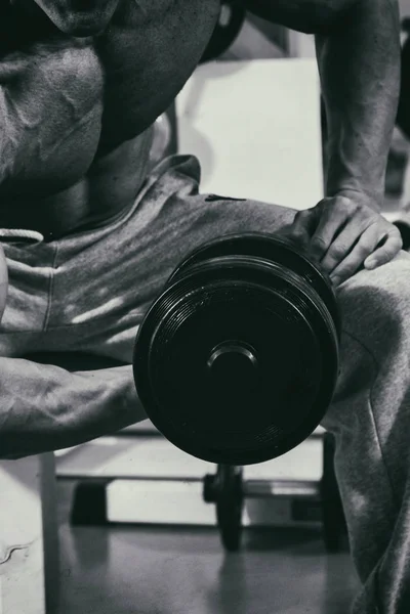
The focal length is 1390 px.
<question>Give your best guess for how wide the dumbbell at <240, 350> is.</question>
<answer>approx. 21cm</answer>
